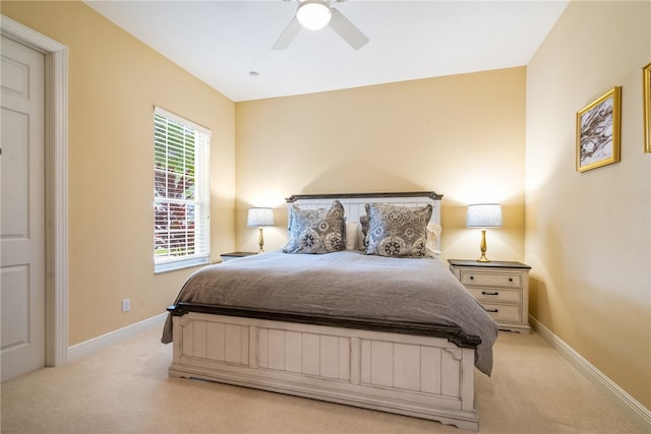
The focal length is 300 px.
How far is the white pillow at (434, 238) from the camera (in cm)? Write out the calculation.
Edge pixels: (434, 223), (433, 256)
Actual size ≈ 39.7 cm
Size in the image = sqrt((434 - 433)^2 + (256 - 223)^2) = 33 px
Depth = focal length * actual size / size in the image = 300 * 39.7 / 33 = 360.9 cm
